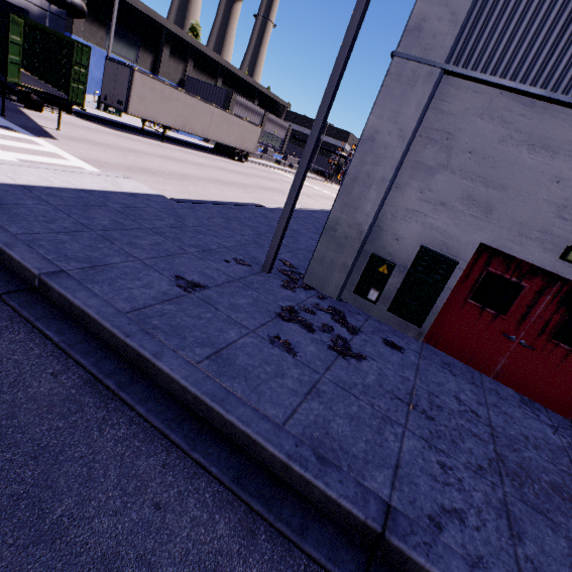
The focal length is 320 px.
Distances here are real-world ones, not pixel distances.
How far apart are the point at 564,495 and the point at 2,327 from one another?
23.4ft

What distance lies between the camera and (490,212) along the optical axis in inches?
230

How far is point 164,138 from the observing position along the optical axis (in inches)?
1073

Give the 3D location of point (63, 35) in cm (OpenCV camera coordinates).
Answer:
(-779, -880, 1154)

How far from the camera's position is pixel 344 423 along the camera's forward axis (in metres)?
3.89

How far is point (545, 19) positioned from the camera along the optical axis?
16.3ft

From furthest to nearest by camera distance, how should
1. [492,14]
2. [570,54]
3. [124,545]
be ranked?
[492,14], [570,54], [124,545]

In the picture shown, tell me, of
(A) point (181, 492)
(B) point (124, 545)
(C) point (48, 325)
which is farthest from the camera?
(C) point (48, 325)

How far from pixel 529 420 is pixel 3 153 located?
14.0m

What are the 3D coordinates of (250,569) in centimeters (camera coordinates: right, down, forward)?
(-26, 216, 252)

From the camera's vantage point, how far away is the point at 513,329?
20.2 ft

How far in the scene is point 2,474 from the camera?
2566mm

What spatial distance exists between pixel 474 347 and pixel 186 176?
574 inches

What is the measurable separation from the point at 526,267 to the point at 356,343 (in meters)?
3.51

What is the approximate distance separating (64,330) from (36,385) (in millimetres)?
842

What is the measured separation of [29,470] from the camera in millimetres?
2646

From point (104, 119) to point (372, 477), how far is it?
27.0m

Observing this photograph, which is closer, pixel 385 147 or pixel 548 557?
pixel 548 557

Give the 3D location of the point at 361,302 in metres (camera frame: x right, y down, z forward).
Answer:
(1.75, 0.36, 7.33)

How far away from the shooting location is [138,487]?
278cm

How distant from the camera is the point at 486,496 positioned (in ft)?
11.8

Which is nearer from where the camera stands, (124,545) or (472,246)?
(124,545)
